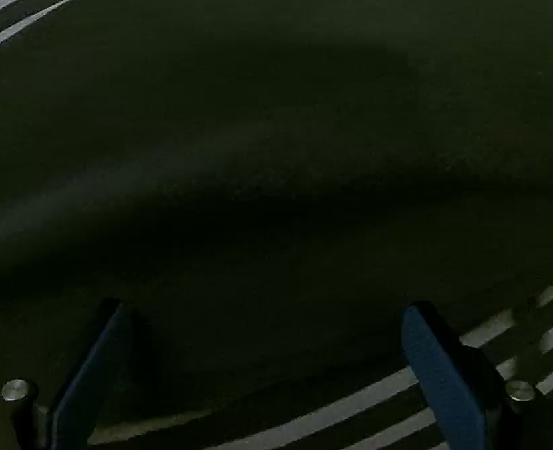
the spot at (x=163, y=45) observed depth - 0.116 metres
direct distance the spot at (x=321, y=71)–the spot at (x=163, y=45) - 0.050 metres
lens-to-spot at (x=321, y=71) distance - 0.119 metres
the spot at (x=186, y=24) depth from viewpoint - 0.117 metres
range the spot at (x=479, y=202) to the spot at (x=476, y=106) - 0.032 metres
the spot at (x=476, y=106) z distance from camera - 0.122 metres
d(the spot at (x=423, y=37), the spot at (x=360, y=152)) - 0.050 metres
